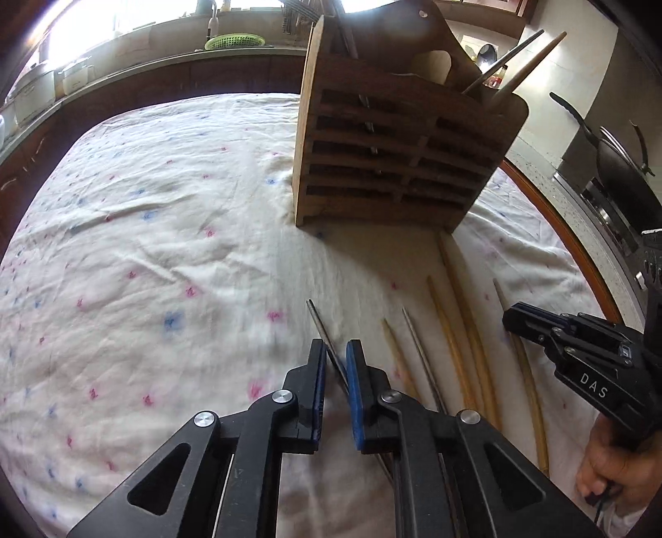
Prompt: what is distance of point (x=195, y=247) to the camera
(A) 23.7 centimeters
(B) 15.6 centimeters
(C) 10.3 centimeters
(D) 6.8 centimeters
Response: B

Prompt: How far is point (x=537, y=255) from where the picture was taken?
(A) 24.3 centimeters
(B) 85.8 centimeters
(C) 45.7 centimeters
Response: A

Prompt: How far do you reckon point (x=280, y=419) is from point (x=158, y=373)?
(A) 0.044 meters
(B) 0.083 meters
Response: B

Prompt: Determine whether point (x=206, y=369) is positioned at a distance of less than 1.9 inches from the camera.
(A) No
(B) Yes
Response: A

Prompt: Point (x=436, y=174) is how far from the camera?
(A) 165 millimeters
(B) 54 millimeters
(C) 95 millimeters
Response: A

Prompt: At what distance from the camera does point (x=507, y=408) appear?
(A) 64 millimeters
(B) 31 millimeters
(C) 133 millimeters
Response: C

